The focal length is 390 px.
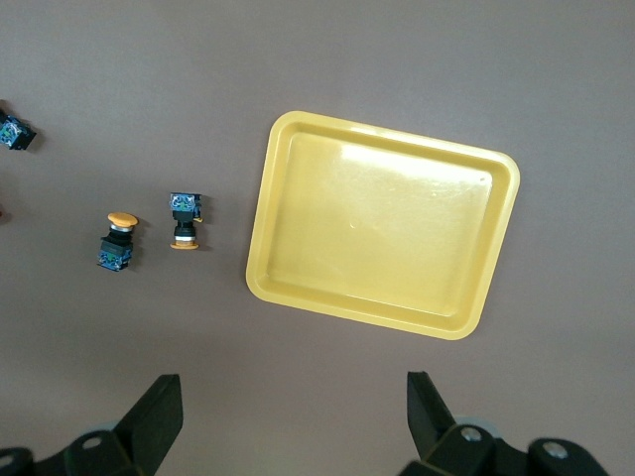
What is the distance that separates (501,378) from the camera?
56.8cm

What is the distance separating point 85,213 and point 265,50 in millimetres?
356

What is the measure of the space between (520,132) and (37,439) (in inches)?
35.14

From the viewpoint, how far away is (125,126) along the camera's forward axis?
54.3cm

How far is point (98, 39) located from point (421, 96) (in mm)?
448

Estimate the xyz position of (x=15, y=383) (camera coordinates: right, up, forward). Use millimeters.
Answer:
(-499, -236, 624)

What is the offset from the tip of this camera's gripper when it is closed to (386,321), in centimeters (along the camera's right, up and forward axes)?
(10.5, -5.6, 37.7)

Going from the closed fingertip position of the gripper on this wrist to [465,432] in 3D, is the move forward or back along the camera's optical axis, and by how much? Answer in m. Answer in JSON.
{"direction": "back", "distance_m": 0.060}

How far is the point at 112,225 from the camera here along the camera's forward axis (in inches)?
21.24

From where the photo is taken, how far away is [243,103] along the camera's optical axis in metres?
0.527

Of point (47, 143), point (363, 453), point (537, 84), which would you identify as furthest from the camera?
point (363, 453)

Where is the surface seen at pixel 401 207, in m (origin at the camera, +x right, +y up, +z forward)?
(0.114, 0.045, 0.537)

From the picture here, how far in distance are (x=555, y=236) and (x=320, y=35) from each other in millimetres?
421

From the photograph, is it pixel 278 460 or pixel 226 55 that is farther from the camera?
pixel 278 460

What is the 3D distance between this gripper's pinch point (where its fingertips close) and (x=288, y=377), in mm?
455

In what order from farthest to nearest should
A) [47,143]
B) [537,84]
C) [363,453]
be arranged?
[363,453], [47,143], [537,84]

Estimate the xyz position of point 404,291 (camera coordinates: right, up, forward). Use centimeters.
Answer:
(12.3, -7.5, 55.7)

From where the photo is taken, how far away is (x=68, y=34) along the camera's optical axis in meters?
0.525

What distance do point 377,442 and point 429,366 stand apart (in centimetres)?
15.1

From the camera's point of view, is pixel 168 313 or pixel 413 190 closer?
pixel 413 190

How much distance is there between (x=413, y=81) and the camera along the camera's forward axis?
1.664 feet

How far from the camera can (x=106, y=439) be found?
0.344 feet

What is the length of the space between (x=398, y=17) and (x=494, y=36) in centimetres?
12.6

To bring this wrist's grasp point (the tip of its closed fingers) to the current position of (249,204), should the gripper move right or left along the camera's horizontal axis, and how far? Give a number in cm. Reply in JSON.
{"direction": "left", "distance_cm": 9.0}

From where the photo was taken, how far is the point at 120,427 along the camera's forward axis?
11.4cm

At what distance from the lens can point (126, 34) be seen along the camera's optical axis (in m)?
0.520
